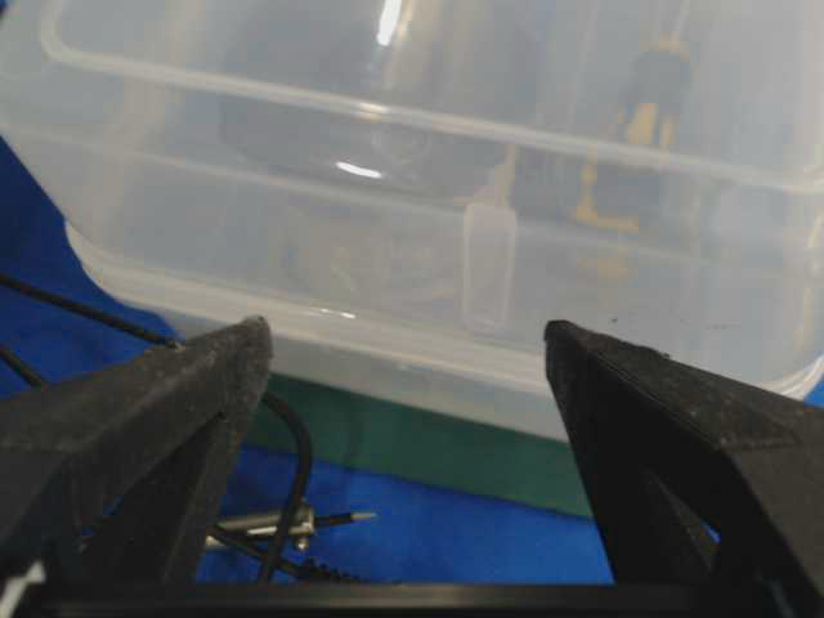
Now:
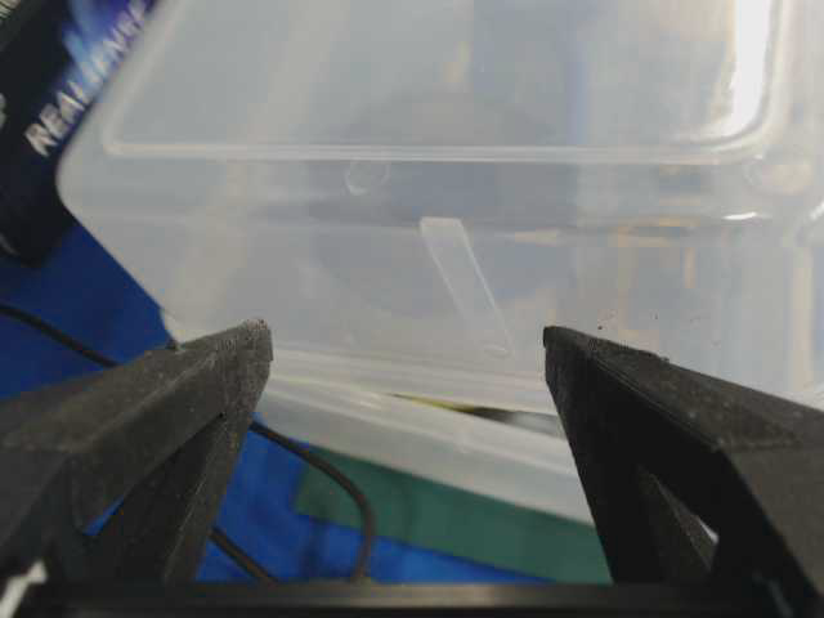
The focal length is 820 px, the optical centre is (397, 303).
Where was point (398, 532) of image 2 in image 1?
[342, 456]
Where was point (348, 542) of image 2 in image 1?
[285, 470]
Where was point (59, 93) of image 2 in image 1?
out of view
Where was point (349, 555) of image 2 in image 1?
[287, 484]
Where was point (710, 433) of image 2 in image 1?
on the gripper
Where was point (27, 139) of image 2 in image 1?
out of view
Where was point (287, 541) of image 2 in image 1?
hidden
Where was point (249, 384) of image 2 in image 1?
on the gripper
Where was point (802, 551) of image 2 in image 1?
on the gripper
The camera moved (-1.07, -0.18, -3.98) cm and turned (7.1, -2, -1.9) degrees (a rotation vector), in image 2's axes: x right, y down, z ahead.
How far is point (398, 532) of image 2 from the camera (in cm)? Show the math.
Match in image 1: (342, 456)
Lens distortion: small
Corrected for the turn = (342, 456) rotated by (-7.1, 2, 1.9) degrees = (363, 562)
Shift in x = 363 - 398 = -35 px
Pixels from centre = 363 - 397 = -34 px
Depth = (focal length × move right - pixels from centre × move ahead) / shift = (820 × (-1.07) - (-34) × (-3.98)) / (-35) = (-877.4 - 135.32) / (-35) = -1012.72 / (-35) = 28.9 cm
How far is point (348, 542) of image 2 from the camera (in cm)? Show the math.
Match in image 1: (285, 470)
Lens distortion: small
Corrected for the turn = (285, 470) rotated by (-7.1, 2, 1.9) degrees = (303, 575)
Shift in x = 303 - 348 = -45 px
Pixels from centre = 303 - 397 = -94 px
Depth = (focal length × move right - pixels from centre × move ahead) / shift = (820 × (-1.07) - (-94) × (-3.98)) / (-45) = (-877.4 - 374.12) / (-45) = -1251.52 / (-45) = 27.8 cm
